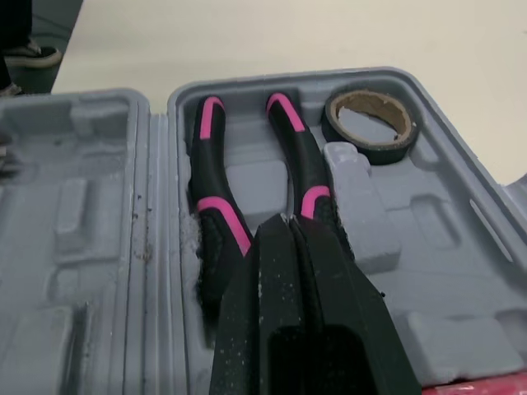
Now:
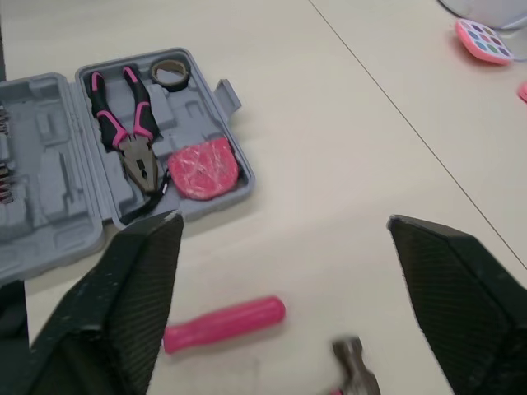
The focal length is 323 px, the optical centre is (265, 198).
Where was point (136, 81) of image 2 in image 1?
[301, 129]
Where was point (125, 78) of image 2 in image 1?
[271, 117]
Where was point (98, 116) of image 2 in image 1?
[201, 210]
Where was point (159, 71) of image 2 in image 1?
[343, 111]
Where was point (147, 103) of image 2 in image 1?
[327, 190]
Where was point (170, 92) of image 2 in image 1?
[371, 166]
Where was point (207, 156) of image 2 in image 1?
out of view
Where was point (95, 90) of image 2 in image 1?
[205, 137]
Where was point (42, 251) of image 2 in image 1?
out of view
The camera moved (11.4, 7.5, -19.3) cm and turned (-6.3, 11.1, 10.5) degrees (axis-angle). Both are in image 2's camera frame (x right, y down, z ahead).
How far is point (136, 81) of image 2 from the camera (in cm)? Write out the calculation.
Same point in image 1: (301, 129)
Lens distortion: small
Corrected for the turn = (301, 129) rotated by (6.3, -11.1, -10.5) degrees = (222, 91)
Disparity in x = 222 - 136 = 86 px
Pixels from centre = 222 - 265 = -43 px
Depth = (focal length * move right - pixels from centre * move ahead) / disparity = (323 * 11.4 - (-43) * (-19.3)) / 86 = (3682.2 - 829.9) / 86 = 2852.3 / 86 = 33.2 cm
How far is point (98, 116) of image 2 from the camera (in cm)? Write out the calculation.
Same point in image 1: (201, 210)
Lens distortion: small
Corrected for the turn = (201, 210) rotated by (6.3, -11.1, -10.5) degrees = (133, 192)
Disparity in y = 192 - 116 = 76 px
Pixels from centre = 192 - 198 = -6 px
Depth = (focal length * move down - pixels from centre * move ahead) / disparity = (323 * 7.5 - (-6) * (-19.3)) / 76 = (2422.5 - 115.8) / 76 = 2306.7 / 76 = 30.4 cm
